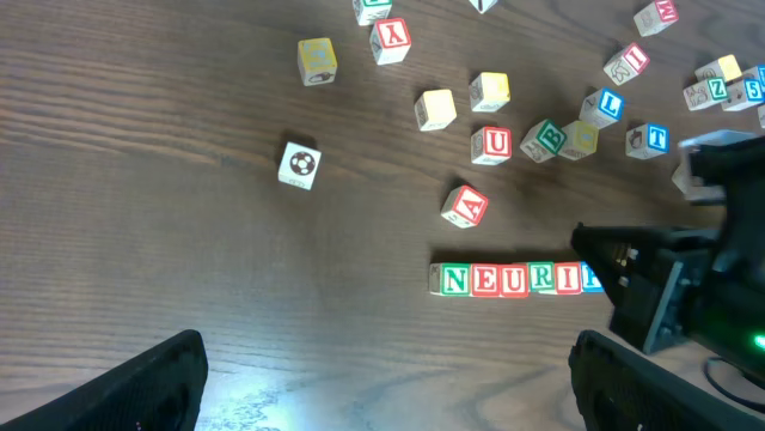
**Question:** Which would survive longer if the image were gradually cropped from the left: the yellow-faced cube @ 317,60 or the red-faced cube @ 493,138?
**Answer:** The red-faced cube

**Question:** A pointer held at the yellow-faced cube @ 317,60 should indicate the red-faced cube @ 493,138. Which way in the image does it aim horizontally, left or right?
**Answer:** Right

